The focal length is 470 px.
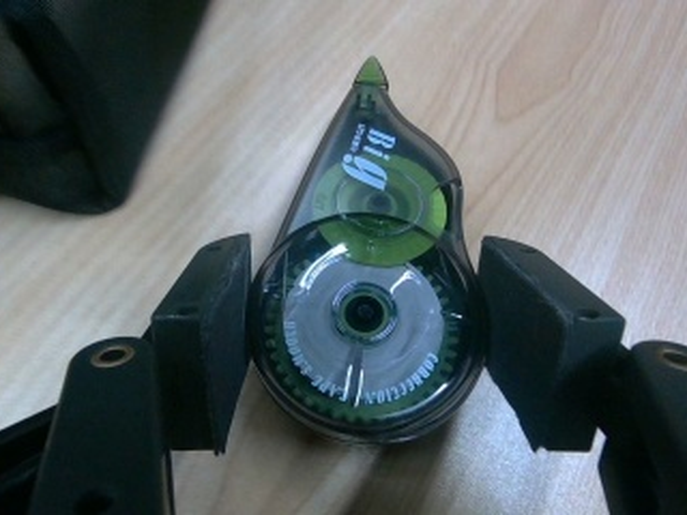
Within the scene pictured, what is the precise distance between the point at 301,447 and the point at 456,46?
0.144 m

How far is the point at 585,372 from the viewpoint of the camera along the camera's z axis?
0.075 metres

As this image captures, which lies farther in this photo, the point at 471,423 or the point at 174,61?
the point at 174,61

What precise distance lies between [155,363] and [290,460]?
5.0 cm

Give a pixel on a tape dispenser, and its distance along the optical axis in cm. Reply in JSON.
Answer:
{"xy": [366, 322], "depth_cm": 9.0}

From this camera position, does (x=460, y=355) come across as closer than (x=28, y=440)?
No

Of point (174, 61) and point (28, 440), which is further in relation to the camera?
point (174, 61)

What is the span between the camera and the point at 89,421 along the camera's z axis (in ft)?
0.182

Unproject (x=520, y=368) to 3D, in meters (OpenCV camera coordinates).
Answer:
(0.032, 0.020, 0.086)

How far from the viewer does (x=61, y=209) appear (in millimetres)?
125

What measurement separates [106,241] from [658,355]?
4.98 inches

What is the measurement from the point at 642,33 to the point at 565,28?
0.029m

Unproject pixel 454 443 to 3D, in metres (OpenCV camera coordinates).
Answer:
(0.025, 0.043, 0.108)

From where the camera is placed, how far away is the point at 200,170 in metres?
0.138

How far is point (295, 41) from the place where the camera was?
6.53 inches

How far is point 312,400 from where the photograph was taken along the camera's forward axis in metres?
0.085

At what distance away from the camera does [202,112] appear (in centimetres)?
14.9

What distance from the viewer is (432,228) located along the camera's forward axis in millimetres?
98
